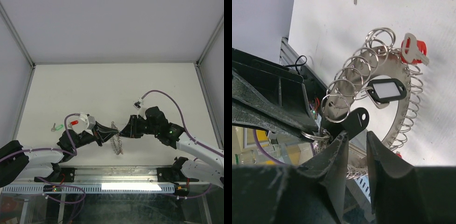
Gripper aimed at the white label at (387, 90), within 2 in? True or false?
Answer: true
Is the gripper going to be short of the white label at (387, 90) even after moving 4 in in the direction it points? True or false?
Answer: false
